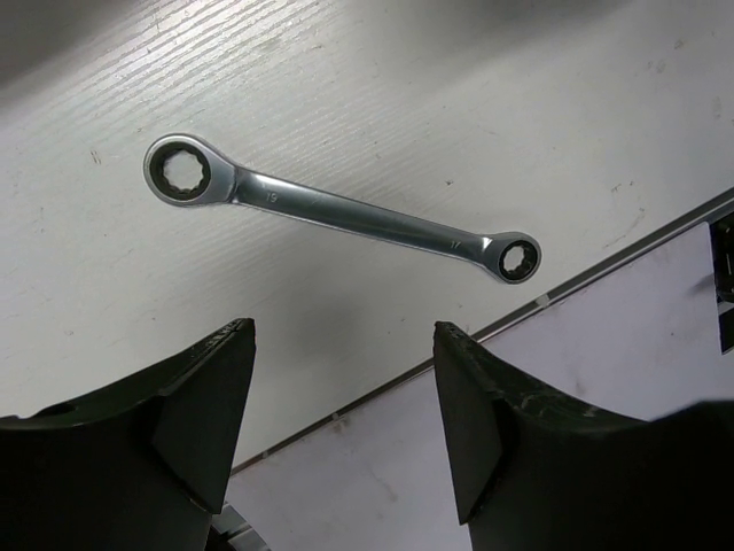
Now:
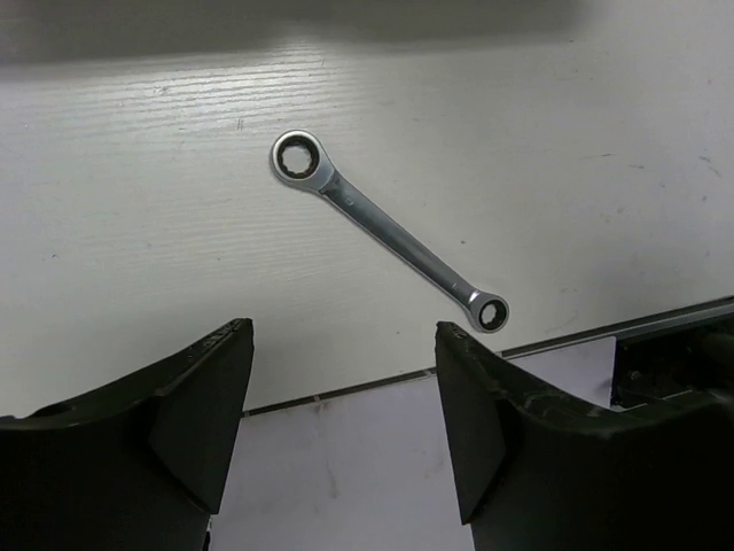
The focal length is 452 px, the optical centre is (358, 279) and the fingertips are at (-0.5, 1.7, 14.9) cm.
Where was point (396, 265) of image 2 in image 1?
[368, 245]
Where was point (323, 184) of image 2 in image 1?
[228, 191]
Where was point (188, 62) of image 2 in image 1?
out of view
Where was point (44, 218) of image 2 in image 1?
out of view
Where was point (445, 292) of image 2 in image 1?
[444, 254]
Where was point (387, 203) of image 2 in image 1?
[324, 176]
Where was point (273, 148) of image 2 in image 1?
[145, 174]
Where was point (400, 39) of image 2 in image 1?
out of view
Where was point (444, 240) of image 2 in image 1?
[422, 190]
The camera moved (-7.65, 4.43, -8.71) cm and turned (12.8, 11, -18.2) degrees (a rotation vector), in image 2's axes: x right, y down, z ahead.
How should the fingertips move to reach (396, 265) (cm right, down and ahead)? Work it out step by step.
Match in image 1: (368, 245)
Lens distortion: small
Without the rotation = (368, 245) rotated by (-12.8, -11, 18.2) degrees = (275, 336)
Parallax in x = 275 − 396 = -121 px
Pixels from centre = 275 − 358 = -83 px
Depth = (focal length × move right − pixels from centre × move ahead) / parallax = (452 × (-7.65) − (-83) × (-8.71)) / (-121) = (-3457.8 − 722.93) / (-121) = -4180.73 / (-121) = 34.6 cm
Right of the camera = (x − centre x) × depth / focal length = (396 − 358) × 34.6 / 452 = 2.9 cm
Down from the camera = (y − centre y) × depth / focal length = (265 − 279) × 34.6 / 452 = -1.1 cm
Offset = (right, down, depth) − fingertips = (2.9, -1.1, 34.6) − (-0.5, 1.7, 14.9) = (3.4, -2.8, 19.7) cm
Between the fingers? no
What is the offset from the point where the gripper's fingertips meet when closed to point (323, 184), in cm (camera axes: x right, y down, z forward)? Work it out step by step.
Match in image 1: (228, 191)
Lens distortion: small
Without the rotation = (228, 191) rotated by (-12.8, -11, 18.2) degrees = (154, 237)
Parallax in x = 154 − 323 = -169 px
Pixels from centre = 154 − 358 = -204 px
Depth = (focal length × move right − pixels from centre × move ahead) / parallax = (452 × (-7.65) − (-204) × (-8.71)) / (-169) = (-3457.8 − 1776.84) / (-169) = -5234.64 / (-169) = 31.0 cm
Right of the camera = (x − centre x) × depth / focal length = (323 − 358) × 31.0 / 452 = -2.4 cm
Down from the camera = (y − centre y) × depth / focal length = (184 − 279) × 31.0 / 452 = -6.5 cm
Offset = (right, down, depth) − fingertips = (-2.4, -6.5, 31.0) − (-0.5, 1.7, 14.9) = (-1.9, -8.2, 16.1) cm
Between the fingers? no
